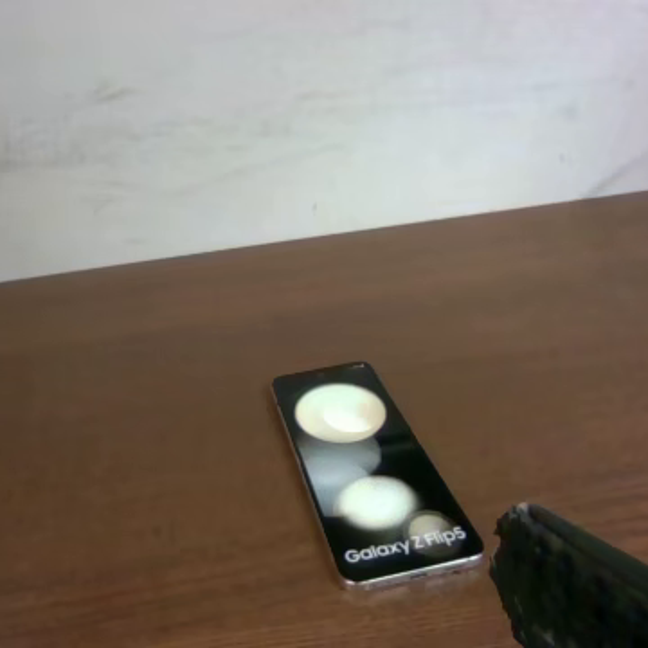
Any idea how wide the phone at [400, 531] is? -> Just about 7.2 cm.
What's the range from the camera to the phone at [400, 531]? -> Depth: 28.7 cm.
